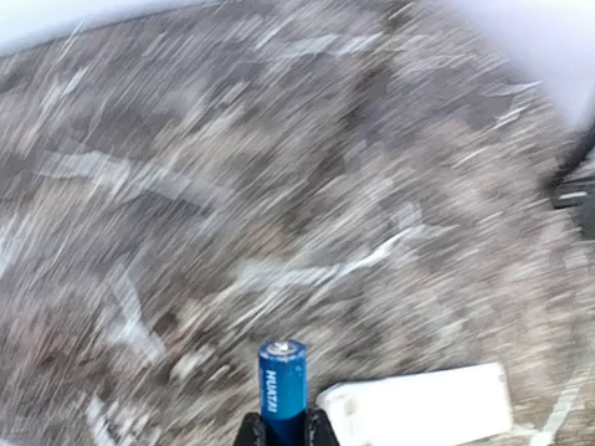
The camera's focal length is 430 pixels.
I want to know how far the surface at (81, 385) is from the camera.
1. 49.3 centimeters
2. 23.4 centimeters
2
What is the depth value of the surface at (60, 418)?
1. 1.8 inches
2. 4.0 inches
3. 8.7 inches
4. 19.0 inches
3
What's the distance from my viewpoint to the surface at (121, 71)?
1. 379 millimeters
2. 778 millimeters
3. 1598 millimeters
1
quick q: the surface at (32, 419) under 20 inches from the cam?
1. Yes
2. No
1
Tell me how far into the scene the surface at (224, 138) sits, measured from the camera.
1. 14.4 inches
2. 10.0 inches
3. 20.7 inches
1
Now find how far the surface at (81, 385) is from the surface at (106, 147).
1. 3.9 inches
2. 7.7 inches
2
